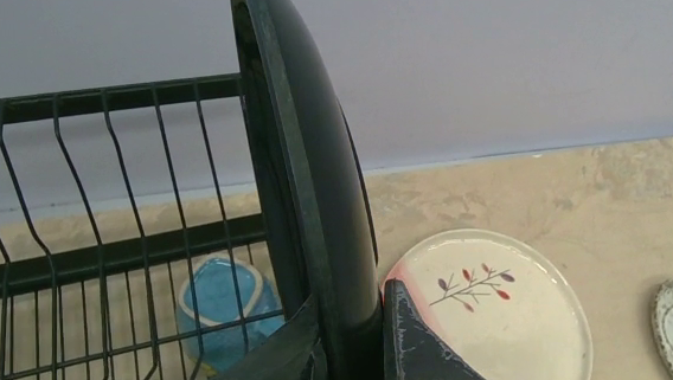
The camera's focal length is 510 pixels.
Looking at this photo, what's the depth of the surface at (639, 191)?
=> about 22.5 inches
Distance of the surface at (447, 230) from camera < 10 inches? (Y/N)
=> N
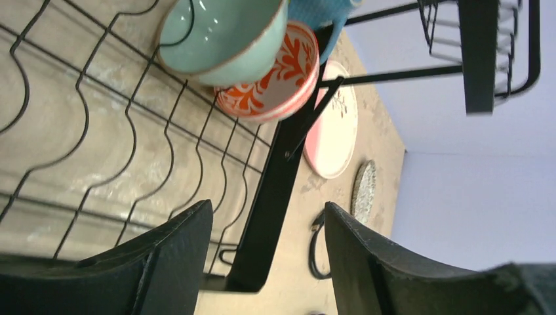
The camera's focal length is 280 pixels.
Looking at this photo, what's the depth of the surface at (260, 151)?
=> about 15.0 inches
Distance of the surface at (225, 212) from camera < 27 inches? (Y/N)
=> Y
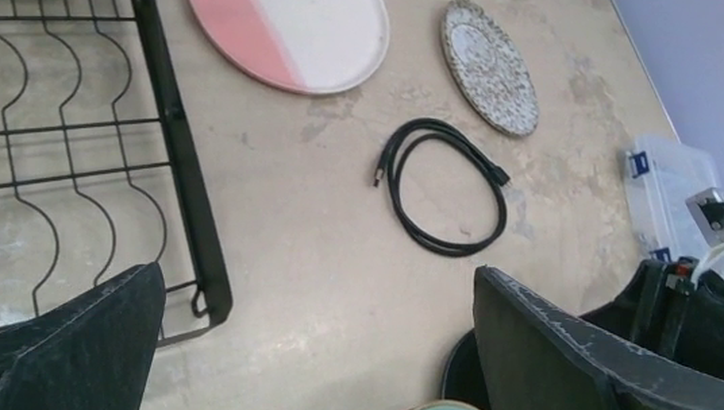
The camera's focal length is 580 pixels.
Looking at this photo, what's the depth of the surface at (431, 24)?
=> about 25.6 inches
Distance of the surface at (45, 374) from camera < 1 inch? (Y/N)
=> N
